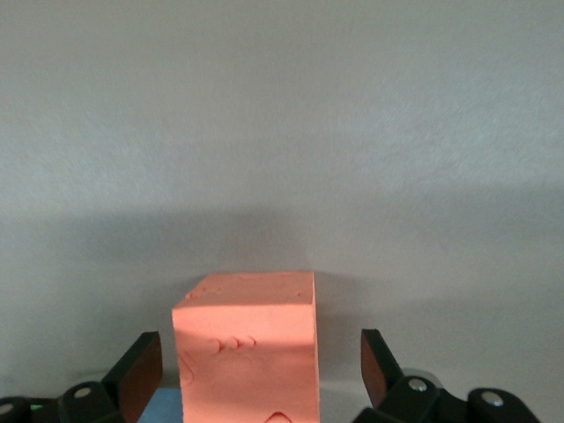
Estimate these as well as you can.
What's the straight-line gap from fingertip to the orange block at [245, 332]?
2.8cm.

